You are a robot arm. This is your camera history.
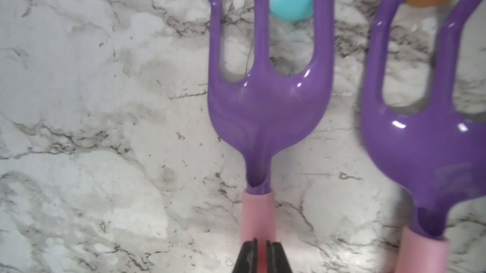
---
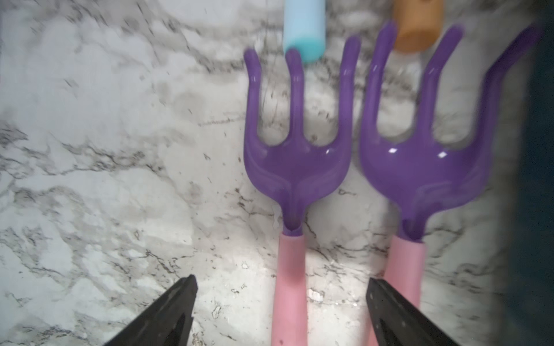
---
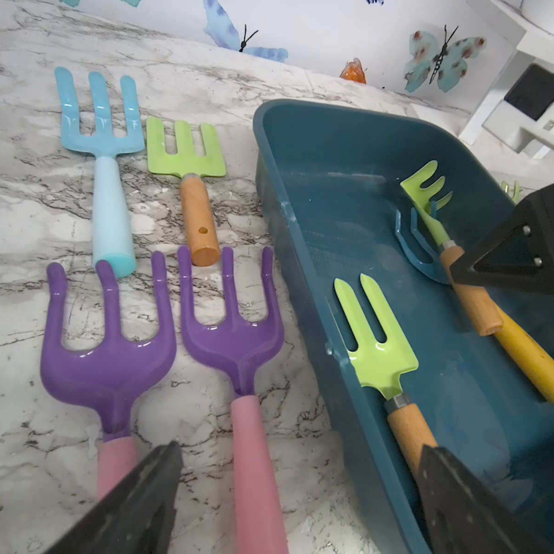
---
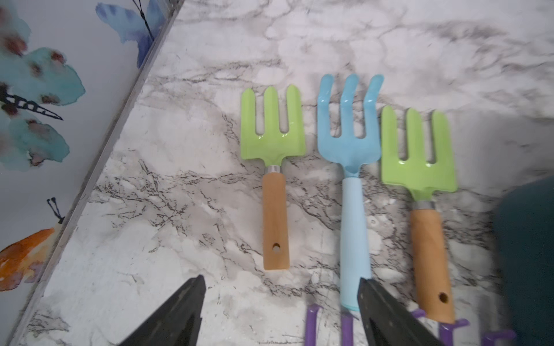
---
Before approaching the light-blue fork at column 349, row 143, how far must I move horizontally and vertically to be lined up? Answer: Right 7cm and up 3cm.
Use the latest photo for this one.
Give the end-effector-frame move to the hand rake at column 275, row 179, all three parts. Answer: Left 0cm, up 0cm and forward 10cm.
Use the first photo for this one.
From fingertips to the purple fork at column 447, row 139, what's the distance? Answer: 10cm.
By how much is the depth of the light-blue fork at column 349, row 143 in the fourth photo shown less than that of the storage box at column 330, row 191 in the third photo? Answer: 13cm.
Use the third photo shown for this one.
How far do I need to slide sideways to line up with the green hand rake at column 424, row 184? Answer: Right 14cm.
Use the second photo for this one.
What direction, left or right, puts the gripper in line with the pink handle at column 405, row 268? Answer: Right.
